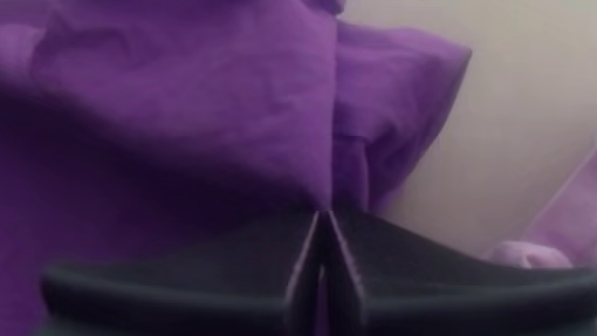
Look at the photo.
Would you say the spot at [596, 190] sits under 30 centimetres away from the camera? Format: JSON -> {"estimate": true}
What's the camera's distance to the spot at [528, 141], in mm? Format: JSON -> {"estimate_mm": 170}
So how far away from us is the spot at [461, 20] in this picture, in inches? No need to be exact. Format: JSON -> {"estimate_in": 7}
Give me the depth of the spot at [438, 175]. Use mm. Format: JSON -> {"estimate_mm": 178}
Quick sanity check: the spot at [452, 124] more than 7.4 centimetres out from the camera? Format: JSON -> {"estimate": true}
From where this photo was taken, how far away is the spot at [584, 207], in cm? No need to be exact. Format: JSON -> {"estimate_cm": 11}
